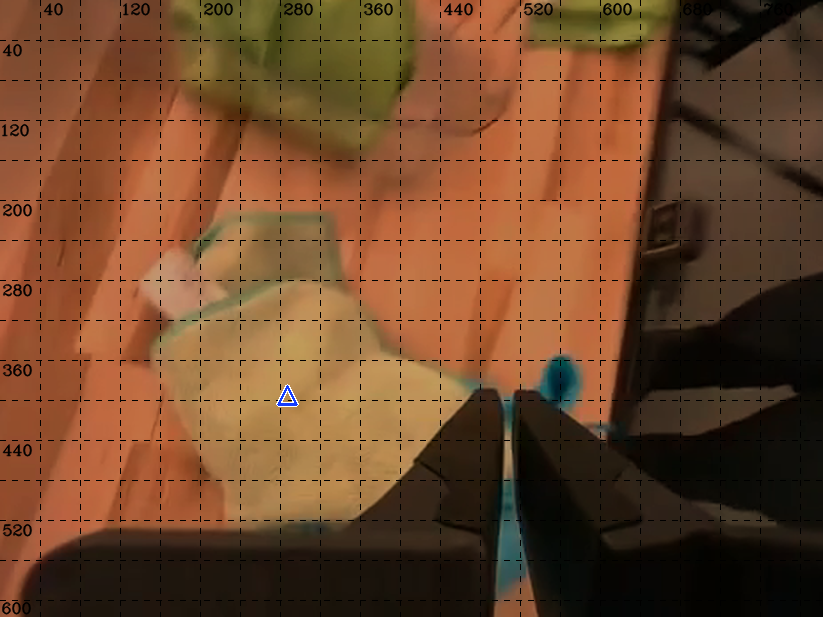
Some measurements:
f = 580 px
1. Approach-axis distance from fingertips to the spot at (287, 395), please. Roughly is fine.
7 inches
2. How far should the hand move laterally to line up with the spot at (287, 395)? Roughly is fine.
4 inches left
